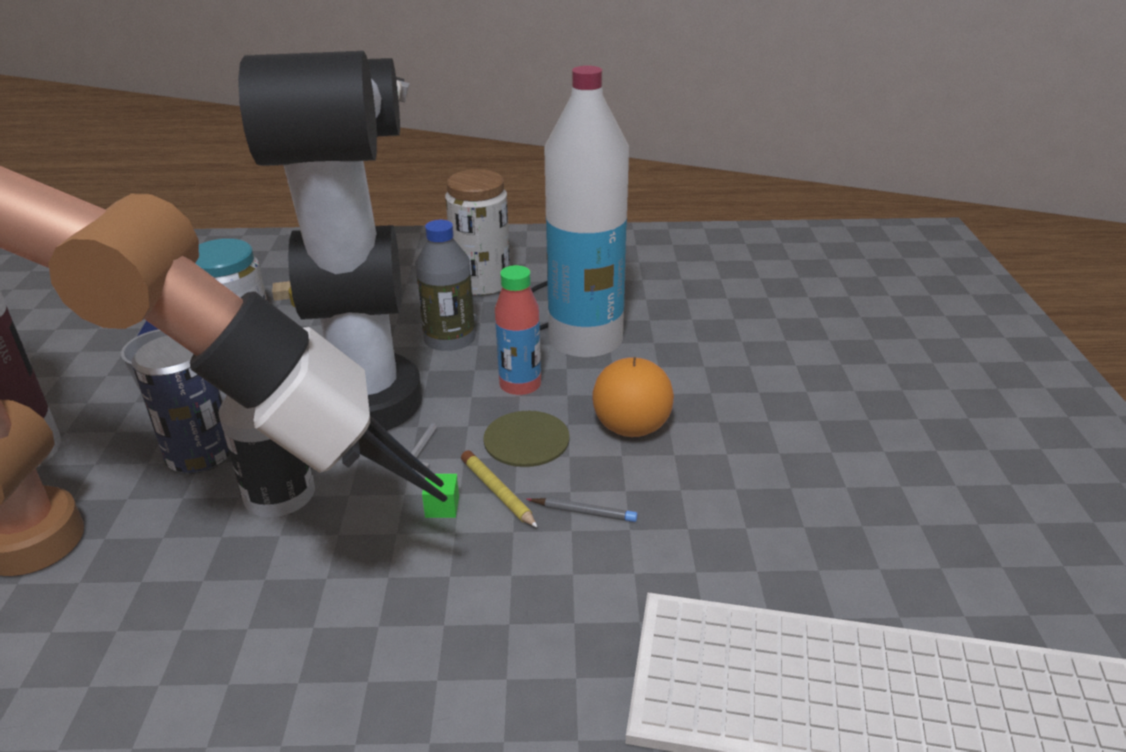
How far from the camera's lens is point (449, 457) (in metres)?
0.881

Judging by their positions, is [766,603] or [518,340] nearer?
[766,603]

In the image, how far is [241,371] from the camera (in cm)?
58.8

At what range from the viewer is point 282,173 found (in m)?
3.486

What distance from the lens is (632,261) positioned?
4.011ft

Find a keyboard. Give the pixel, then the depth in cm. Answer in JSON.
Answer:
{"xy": [859, 687], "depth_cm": 64.2}

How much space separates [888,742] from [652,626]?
0.596ft

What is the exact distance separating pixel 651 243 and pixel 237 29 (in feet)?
11.132

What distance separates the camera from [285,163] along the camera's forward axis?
729 mm

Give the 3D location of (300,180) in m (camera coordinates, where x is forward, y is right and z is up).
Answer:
(0.747, -0.219, 0.163)

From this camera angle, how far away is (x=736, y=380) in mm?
985

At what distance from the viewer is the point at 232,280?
1018mm

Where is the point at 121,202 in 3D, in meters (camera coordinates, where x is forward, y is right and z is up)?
(0.576, -0.284, 0.111)

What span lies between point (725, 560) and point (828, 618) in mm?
102

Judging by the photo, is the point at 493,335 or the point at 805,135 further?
the point at 805,135

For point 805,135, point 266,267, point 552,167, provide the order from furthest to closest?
point 805,135 → point 266,267 → point 552,167

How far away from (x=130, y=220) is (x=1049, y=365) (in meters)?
0.932

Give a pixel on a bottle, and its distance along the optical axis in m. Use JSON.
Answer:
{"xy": [517, 333], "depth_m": 0.923}

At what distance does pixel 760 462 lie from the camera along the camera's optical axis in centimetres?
87.0
